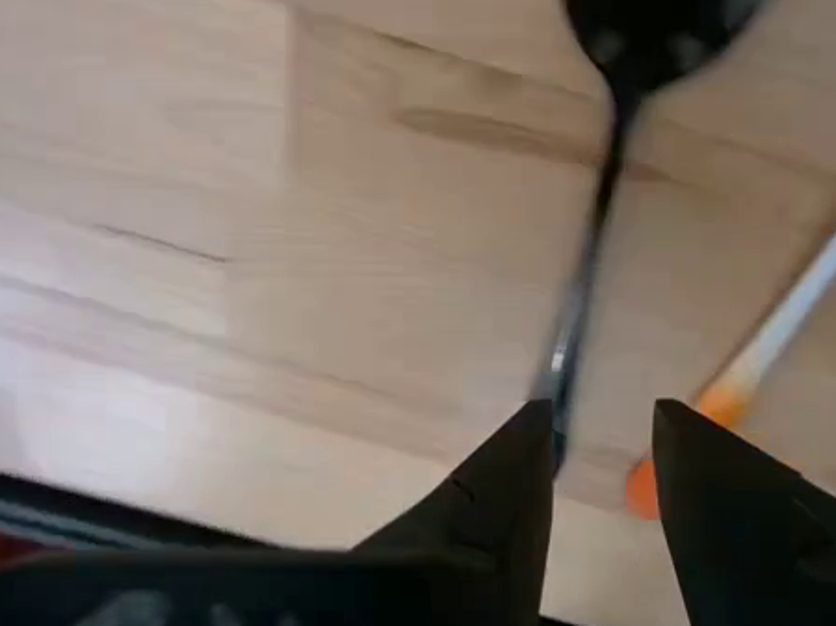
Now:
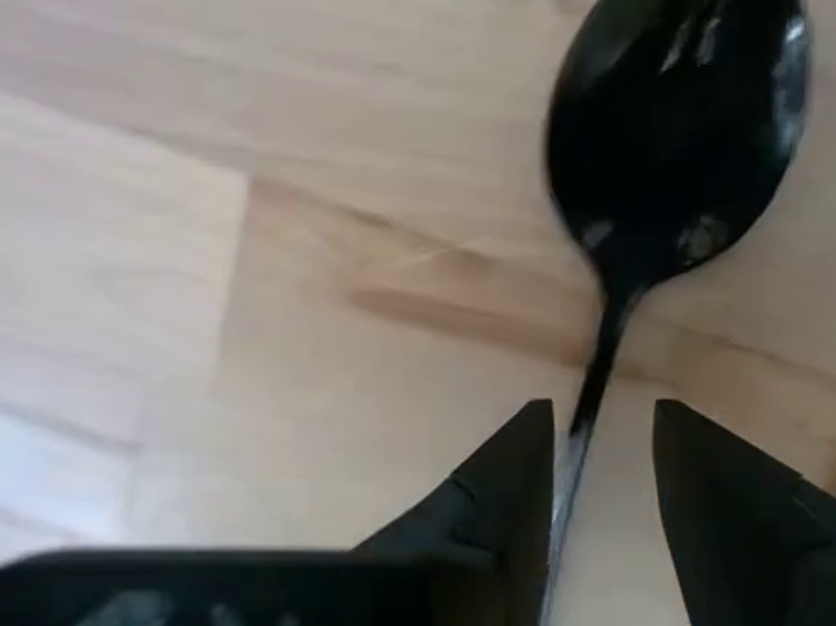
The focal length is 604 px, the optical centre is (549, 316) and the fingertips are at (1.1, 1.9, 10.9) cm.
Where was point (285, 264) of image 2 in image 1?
[334, 90]
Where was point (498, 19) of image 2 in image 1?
out of view
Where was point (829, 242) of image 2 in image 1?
[814, 42]
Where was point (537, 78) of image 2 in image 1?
out of view
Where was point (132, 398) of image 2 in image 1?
[220, 216]
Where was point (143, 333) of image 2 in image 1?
[220, 159]
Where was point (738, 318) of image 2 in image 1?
[731, 118]
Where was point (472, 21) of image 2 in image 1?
out of view
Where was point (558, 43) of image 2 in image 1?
out of view
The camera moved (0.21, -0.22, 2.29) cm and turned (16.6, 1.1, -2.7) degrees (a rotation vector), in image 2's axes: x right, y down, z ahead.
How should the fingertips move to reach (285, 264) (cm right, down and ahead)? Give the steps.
Same point in image 1: (334, 90)
Lens distortion: small
Corrected for the turn = (334, 90) rotated by (-16.6, -1.1, 2.7) degrees = (341, 264)
Disparity in x = 341 - 285 = 56 px
Pixels from centre = 341 - 549 = -208 px
Depth = (focal length · move right - pixels from centre · move ahead) / disparity = (604 · 0.21 - (-208) · 2.29) / 56 = (126.84 - (-476.32)) / 56 = 603.16 / 56 = 10.8 cm
Right of the camera = (x - centre x) · depth / focal length = (285 - 549) · 10.8 / 604 = -4.7 cm
Down from the camera = (y - centre y) · depth / focal length = (264 - 316) · 10.8 / 604 = -0.9 cm
From the fingertips = (right, down, depth) - fingertips = (-4.7, -0.9, 10.8) - (1.1, 1.9, 10.9) = (-5.8, -2.8, -0.1) cm
Would the fingertips close on that exact spot? no
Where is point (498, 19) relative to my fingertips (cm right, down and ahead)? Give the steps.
Same point in image 1: out of view, so can't triangulate
Estimated depth ≈ 9.2 cm
Right of the camera = (x - centre x) · depth / focal length = (498 - 549) · 9.2 / 604 = -0.8 cm
Down from the camera = (y - centre y) · depth / focal length = (19 - 316) · 9.2 / 604 = -4.5 cm
From the fingertips = (right, down, depth) - fingertips = (-0.8, -4.5, 9.2) - (1.1, 1.9, 10.9) = (-1.9, -6.4, -1.7) cm
Would the fingertips close on that exact spot? no
